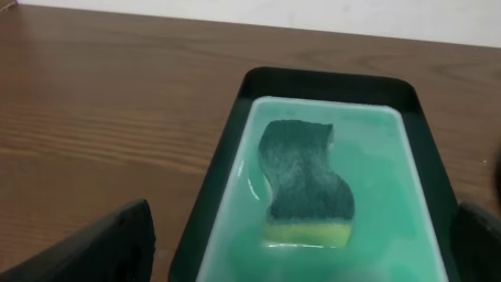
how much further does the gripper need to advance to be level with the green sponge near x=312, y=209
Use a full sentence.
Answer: In the pointing direction, the distance still to close between the jaws and the green sponge near x=312, y=209 is 14.8 cm.
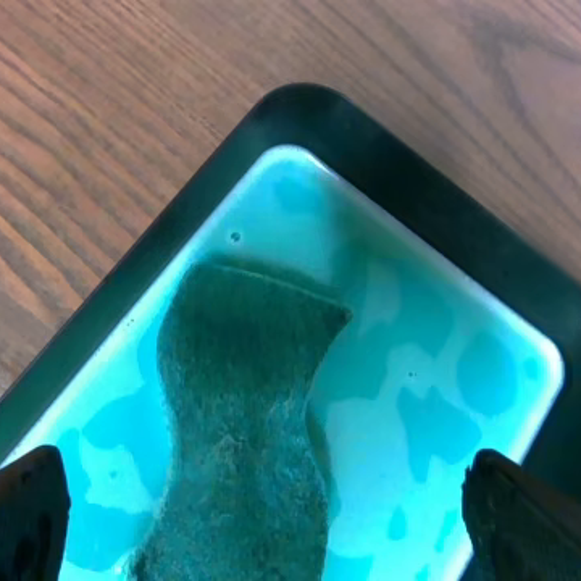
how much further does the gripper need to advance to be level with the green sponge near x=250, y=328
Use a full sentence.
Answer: In the pointing direction, the distance still to close between the jaws and the green sponge near x=250, y=328 is 9.1 cm.
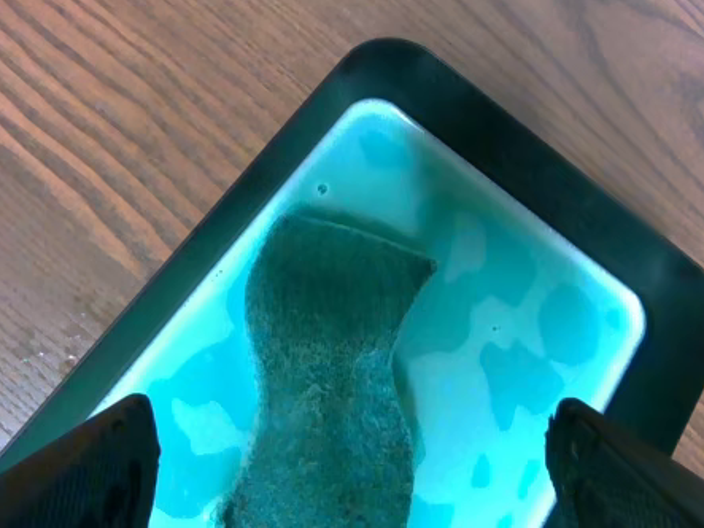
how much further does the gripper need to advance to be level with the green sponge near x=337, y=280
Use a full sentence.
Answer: In the pointing direction, the distance still to close between the jaws and the green sponge near x=337, y=280 is 9.0 cm.
